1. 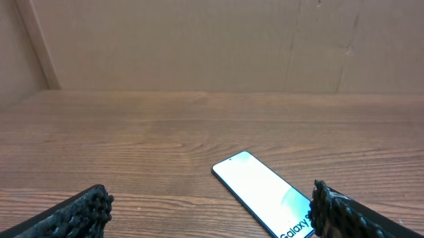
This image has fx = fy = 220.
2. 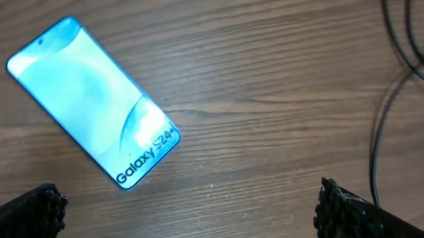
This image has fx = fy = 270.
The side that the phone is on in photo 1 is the right.
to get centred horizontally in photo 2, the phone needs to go right.
